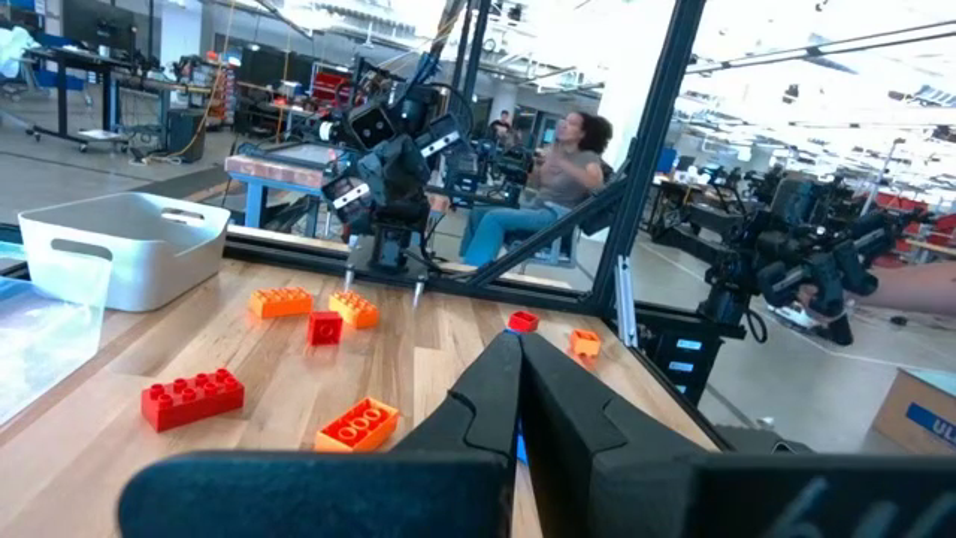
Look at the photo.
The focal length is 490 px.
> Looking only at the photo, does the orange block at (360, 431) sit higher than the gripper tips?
no
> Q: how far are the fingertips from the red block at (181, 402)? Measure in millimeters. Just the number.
354
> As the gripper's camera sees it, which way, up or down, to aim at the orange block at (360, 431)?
down
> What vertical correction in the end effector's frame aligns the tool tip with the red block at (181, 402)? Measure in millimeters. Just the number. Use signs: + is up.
-159
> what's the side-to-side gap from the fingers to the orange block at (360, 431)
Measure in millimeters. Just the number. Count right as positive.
-104
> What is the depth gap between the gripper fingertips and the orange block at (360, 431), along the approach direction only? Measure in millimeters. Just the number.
212
